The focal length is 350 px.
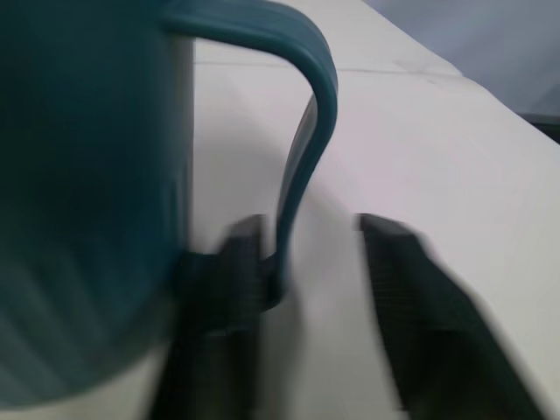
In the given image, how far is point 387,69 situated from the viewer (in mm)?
304

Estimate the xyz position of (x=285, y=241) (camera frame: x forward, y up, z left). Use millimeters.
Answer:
(90, -8, -3)

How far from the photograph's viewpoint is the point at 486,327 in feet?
0.20

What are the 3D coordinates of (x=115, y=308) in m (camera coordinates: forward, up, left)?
(0.074, -0.021, 0.035)

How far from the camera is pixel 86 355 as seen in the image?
7.9 centimetres

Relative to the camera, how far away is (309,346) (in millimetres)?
102

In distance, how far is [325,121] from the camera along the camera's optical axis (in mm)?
65

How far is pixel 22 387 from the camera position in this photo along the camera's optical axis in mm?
82

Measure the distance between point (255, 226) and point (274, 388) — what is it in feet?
0.15

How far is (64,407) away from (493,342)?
0.10m

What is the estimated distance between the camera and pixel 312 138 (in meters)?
0.07

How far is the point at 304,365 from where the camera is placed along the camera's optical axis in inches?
3.87

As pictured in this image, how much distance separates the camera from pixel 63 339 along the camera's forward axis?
73mm

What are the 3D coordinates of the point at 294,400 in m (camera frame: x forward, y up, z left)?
(0.091, -0.051, -0.005)
